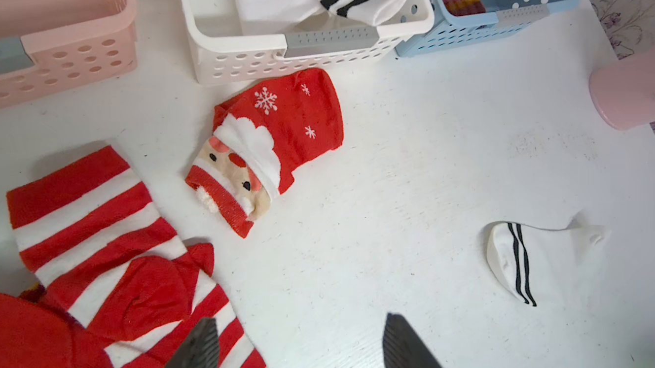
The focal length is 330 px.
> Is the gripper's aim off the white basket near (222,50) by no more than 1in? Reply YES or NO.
NO
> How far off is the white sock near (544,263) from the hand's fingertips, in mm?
Looks like 383mm.
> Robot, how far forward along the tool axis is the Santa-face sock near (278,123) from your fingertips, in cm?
I'd say 20.9cm.
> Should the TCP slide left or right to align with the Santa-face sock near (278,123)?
Left for the Santa-face sock near (278,123).
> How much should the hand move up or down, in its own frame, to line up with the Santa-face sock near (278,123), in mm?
Move 29mm down.
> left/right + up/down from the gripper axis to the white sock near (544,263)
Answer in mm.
It's 265mm right and 185mm down in the gripper's frame.
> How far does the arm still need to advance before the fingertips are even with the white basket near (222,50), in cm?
16.1cm or so.
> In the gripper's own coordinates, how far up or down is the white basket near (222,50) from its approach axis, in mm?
Move the gripper 42mm up.
